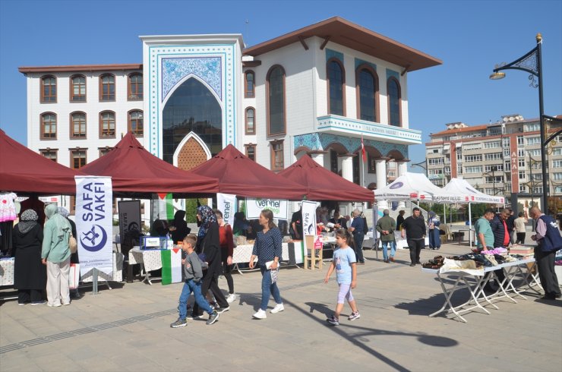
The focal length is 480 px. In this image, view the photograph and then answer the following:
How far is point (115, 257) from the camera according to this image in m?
10.5

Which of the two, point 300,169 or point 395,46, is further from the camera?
point 395,46

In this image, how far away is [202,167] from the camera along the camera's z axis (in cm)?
1478

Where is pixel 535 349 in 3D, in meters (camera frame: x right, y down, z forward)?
(3.11, 2.00, 5.91)

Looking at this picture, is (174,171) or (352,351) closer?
(352,351)

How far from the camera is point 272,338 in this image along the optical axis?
6473 millimetres

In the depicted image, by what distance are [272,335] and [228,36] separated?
32.4 m

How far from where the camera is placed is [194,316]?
7727 mm

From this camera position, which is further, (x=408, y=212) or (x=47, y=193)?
(x=408, y=212)

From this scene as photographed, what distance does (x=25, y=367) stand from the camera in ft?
17.8

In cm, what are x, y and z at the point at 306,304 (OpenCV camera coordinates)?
(46, 214, 878)

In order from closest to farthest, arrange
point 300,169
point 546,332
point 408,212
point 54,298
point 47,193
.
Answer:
1. point 546,332
2. point 54,298
3. point 47,193
4. point 300,169
5. point 408,212

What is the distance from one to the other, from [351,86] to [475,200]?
54.1ft

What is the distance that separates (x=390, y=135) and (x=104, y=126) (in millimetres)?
23616

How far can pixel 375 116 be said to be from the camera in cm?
3772

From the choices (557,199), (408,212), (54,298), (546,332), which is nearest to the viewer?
(546,332)

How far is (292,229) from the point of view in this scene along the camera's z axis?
15.0 meters

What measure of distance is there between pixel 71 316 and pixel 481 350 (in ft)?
20.4

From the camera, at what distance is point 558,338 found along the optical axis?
6383 millimetres

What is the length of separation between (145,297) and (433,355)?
19.1 ft

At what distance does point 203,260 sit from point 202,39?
102ft

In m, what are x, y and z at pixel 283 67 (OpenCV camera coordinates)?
(0.20, -8.69, 35.62)

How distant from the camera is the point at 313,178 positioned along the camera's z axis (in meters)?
16.1
